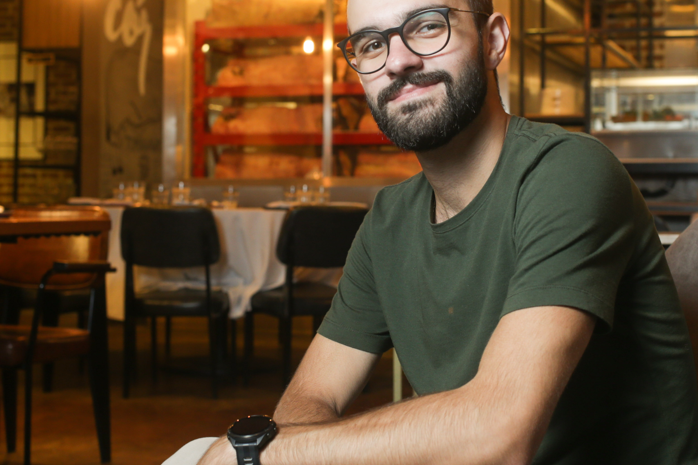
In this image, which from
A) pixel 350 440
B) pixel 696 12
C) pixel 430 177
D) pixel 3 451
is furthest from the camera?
pixel 696 12

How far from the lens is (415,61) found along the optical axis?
4.12 feet

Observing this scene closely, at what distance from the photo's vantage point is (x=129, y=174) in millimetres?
8280

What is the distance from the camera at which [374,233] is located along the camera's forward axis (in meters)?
1.37

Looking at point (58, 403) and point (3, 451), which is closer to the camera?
point (3, 451)

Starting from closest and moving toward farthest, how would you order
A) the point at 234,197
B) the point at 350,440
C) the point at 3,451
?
the point at 350,440
the point at 3,451
the point at 234,197

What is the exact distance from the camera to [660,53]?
7.94m

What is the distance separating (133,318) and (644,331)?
3864mm

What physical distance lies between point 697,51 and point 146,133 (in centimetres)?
481

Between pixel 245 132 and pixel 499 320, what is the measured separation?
6072 mm

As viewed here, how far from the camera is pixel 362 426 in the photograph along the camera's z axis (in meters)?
1.07

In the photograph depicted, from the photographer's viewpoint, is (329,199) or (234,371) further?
(329,199)

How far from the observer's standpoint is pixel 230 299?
15.3 ft

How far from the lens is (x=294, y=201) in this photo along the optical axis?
18.2 feet

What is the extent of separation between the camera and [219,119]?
709 centimetres

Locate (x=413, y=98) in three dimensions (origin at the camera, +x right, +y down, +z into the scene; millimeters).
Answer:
(87, -181, 1248)

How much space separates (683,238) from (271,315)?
10.8ft

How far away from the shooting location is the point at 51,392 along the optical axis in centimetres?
445

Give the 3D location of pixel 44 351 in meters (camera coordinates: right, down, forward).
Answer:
(-0.97, 0.38, 3.02)

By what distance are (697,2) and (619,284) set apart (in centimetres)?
708

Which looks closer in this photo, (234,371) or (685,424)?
(685,424)

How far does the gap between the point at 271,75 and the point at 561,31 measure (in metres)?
2.18

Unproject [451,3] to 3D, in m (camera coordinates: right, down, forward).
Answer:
(0.14, -0.31, 1.25)
